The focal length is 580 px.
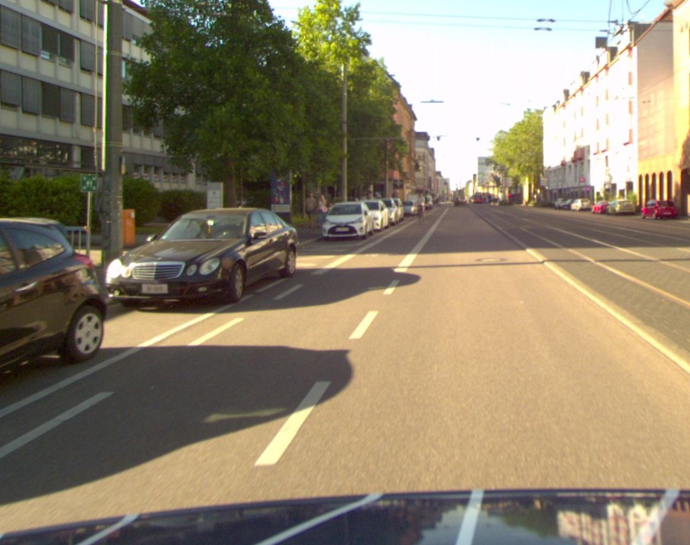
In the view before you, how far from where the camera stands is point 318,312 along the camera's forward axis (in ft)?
30.3

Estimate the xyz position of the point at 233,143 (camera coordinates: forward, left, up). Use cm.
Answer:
(2329, 391, 505)

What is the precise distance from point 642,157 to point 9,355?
52.7 m

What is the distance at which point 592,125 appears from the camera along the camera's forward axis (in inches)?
2453

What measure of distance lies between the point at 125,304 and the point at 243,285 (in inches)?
67.4

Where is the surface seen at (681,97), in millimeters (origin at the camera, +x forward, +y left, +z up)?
(37039, -24864, 12746)

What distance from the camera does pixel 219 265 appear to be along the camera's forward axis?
9420mm

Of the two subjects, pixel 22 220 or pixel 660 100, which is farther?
pixel 660 100

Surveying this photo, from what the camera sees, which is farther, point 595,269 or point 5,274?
point 595,269

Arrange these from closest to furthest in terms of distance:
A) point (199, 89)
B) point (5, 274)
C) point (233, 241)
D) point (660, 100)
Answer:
point (5, 274) < point (233, 241) < point (199, 89) < point (660, 100)

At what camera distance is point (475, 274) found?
1192 cm

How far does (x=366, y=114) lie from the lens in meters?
40.7

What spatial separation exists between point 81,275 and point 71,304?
427 mm

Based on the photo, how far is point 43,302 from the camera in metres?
6.04

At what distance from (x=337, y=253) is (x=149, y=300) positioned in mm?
9793

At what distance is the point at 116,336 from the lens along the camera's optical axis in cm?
859

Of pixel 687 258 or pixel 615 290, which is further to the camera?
pixel 687 258

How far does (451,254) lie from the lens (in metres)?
16.3

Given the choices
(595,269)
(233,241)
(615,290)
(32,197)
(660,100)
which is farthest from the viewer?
(660,100)

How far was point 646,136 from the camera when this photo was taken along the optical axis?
47246 millimetres

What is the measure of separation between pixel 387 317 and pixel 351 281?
3818 millimetres

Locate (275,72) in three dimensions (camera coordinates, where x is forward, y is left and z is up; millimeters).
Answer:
(24397, 2581, 8352)

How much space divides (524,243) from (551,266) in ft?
19.8
